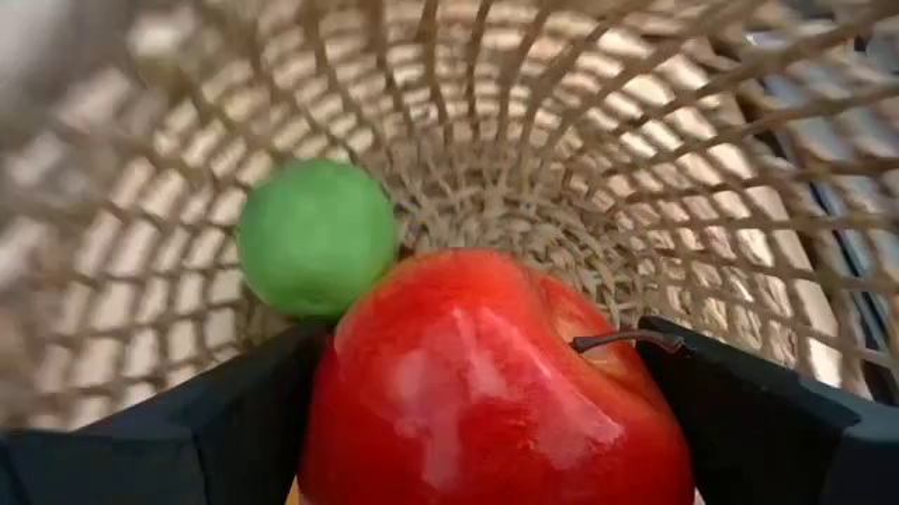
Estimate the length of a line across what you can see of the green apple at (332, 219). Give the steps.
Real size ~ 8.0 cm
Opposite edges: (252, 288), (377, 182)
Size in pixels = sqrt((377 - 252)**2 + (288 - 182)**2) = 164 px
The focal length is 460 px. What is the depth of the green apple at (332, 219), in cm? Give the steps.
Depth = focal length * real size / size in pixels = 460 * 8.0 / 164 = 22.4 cm
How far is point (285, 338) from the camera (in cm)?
9.1
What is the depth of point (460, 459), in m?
0.069
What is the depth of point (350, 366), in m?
0.081
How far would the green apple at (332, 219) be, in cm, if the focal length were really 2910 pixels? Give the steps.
Depth = focal length * real size / size in pixels = 2910 * 8.0 / 164 = 142.0 cm
